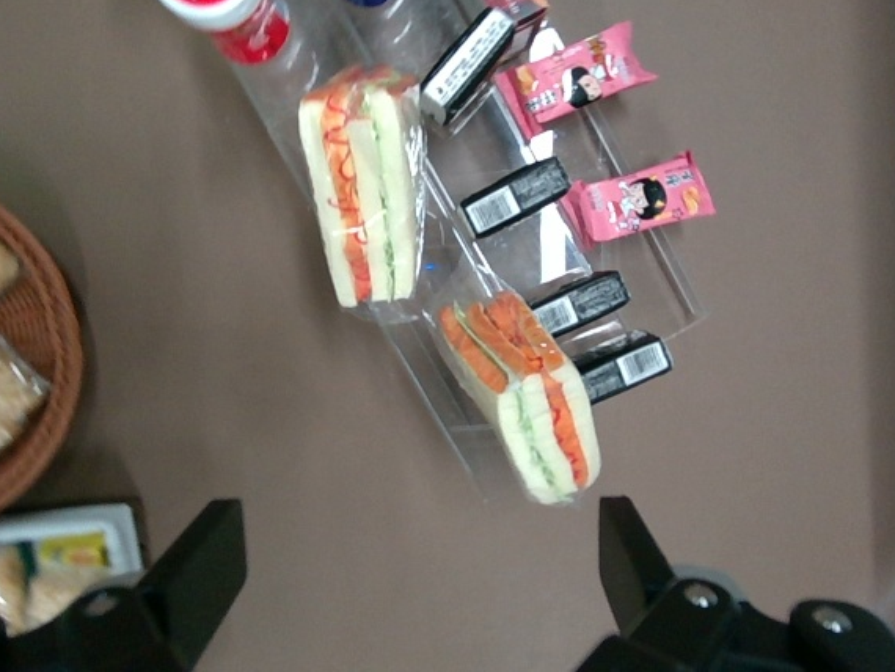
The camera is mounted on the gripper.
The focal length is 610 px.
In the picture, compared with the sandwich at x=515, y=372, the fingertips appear lower.
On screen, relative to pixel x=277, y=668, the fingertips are higher.
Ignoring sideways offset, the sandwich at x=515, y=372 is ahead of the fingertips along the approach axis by 15 centimeters.
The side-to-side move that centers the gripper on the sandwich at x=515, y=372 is 3 centimeters to the right.
